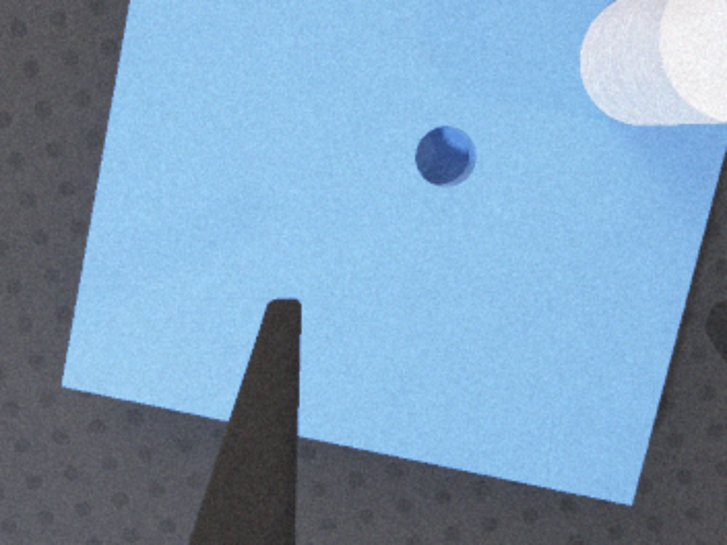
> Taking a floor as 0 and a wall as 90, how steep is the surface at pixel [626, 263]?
0 deg.
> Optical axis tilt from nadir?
11 deg.
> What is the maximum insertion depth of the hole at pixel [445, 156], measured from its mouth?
1.3cm.
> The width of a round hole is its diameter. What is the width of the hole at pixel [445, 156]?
1.8cm.
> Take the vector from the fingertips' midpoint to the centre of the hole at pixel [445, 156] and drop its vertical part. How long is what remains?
2.5cm.
